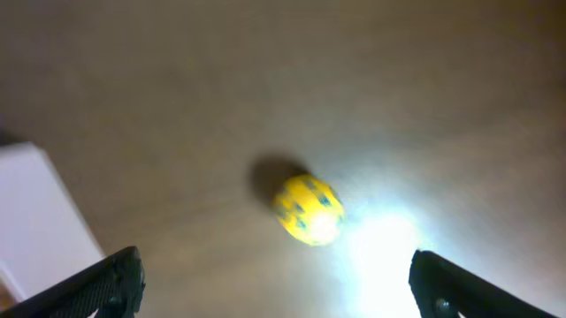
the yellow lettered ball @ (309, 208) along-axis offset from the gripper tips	152 mm
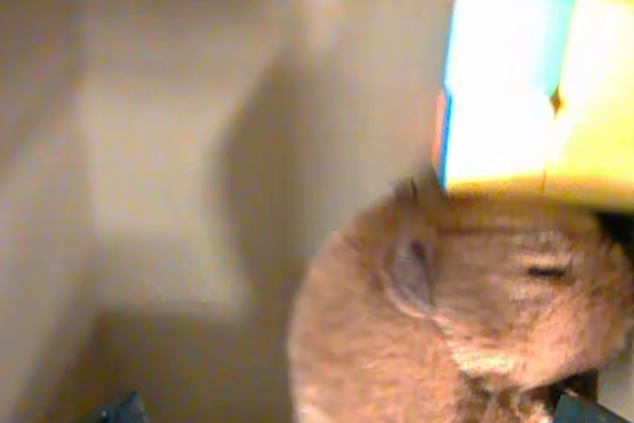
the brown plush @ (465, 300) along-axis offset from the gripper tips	26 mm
